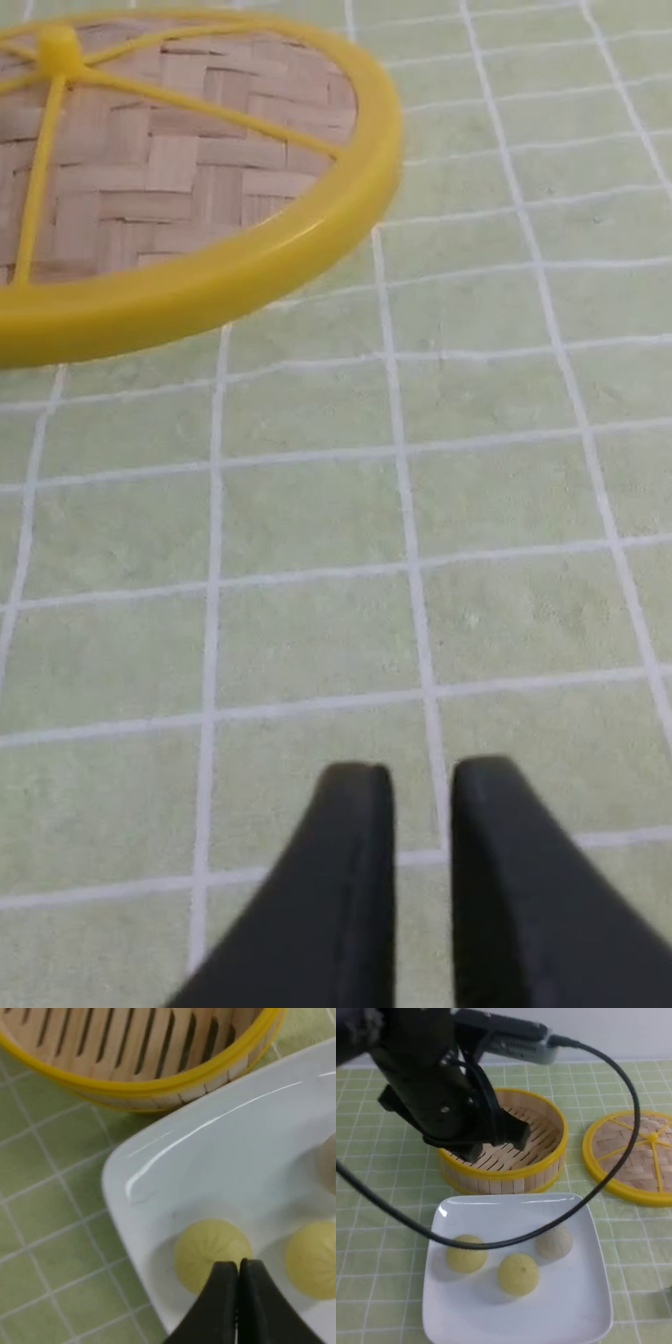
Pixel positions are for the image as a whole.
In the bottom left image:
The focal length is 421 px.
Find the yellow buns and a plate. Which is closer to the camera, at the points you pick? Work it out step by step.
Yellow buns: at (209, 1248), depth: about 28.4 cm
Plate: at (244, 1161), depth: about 31.9 cm
Comparison: 28.4 < 31.9
Closer: yellow buns
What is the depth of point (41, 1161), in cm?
32.7
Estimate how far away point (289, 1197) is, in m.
0.319
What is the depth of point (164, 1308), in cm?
31.2
